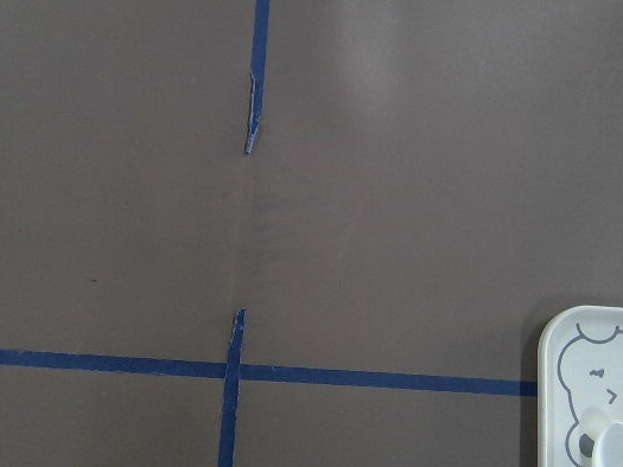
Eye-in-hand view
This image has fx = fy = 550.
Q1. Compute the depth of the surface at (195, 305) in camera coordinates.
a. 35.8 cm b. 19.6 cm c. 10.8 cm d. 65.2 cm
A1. a

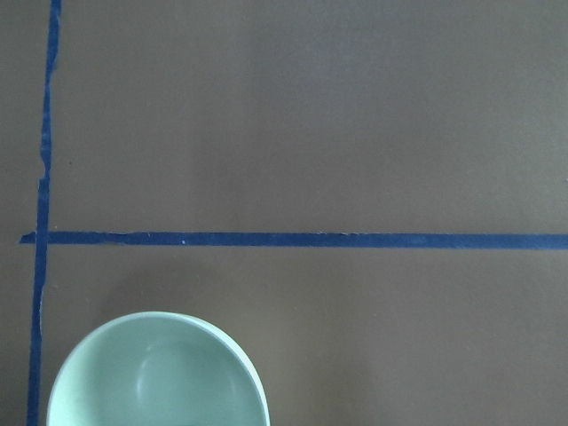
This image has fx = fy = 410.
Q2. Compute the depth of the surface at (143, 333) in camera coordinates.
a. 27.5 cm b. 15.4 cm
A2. a

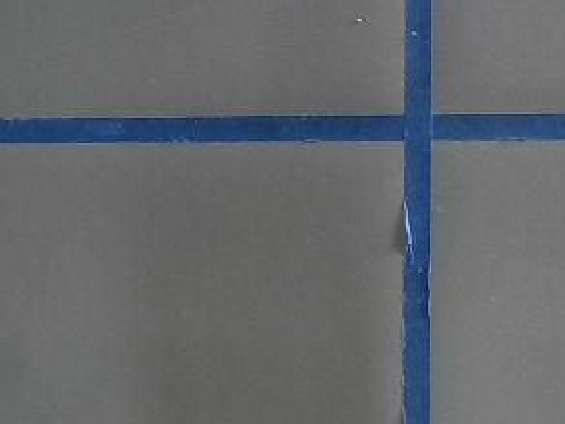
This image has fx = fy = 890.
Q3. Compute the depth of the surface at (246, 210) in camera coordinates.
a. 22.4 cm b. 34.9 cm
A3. b

